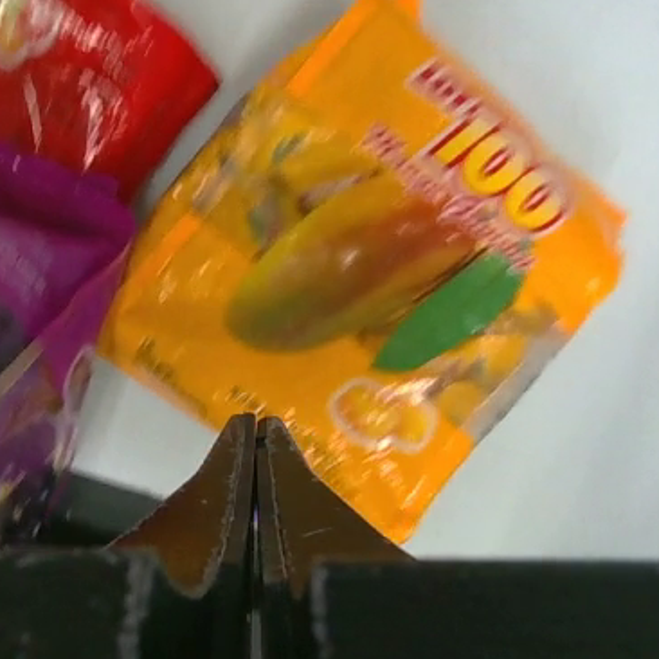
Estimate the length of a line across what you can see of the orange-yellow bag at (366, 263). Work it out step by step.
True span ≈ 14.0 cm
Endpoints: (212, 137), (521, 390)
Span in pixels = √((521 - 212)² + (390 - 137)²) = 399 px
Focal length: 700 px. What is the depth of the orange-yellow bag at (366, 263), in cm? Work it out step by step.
Depth = focal length × true span / span in pixels = 700 × 14.0 / 399 = 24.6 cm
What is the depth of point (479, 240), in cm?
22.9
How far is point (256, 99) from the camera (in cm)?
24.6
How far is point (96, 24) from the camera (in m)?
0.230
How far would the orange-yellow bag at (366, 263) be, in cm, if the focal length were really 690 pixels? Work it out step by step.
Depth = focal length × true span / span in pixels = 690 × 14.0 / 399 = 24.2 cm
